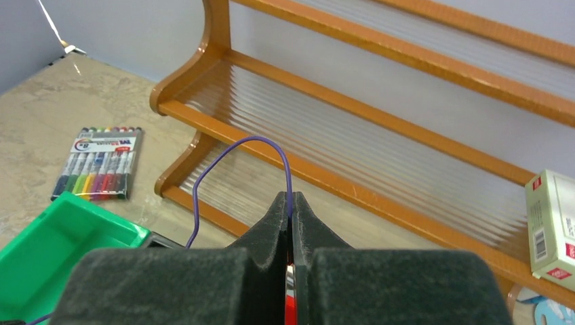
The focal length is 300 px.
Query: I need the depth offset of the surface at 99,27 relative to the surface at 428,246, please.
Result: 11 cm
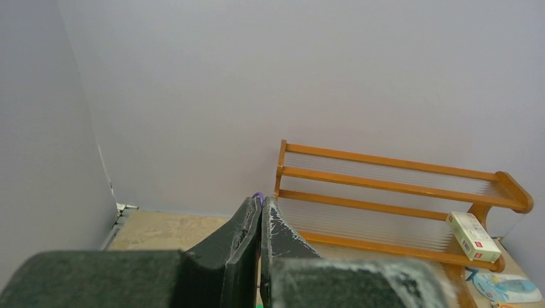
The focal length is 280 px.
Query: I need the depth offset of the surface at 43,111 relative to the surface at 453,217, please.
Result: -13 cm
